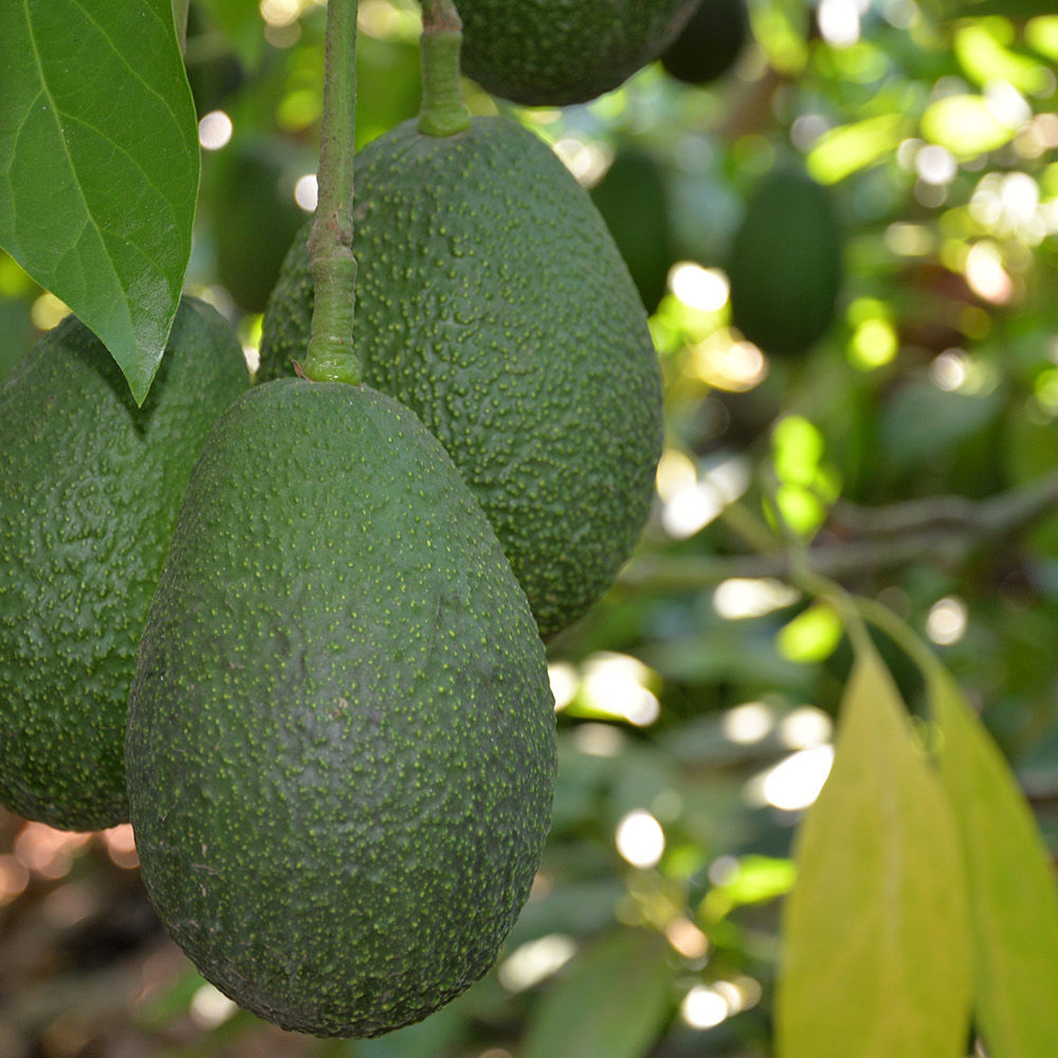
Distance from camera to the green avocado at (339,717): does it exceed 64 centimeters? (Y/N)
N
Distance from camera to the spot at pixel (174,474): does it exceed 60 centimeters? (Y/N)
N
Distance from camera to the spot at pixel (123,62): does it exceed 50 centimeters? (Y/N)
N
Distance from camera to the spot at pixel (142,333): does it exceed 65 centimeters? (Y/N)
N
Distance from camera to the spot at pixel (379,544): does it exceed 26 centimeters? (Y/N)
Y
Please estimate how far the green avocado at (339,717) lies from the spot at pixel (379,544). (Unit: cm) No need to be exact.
3 centimeters
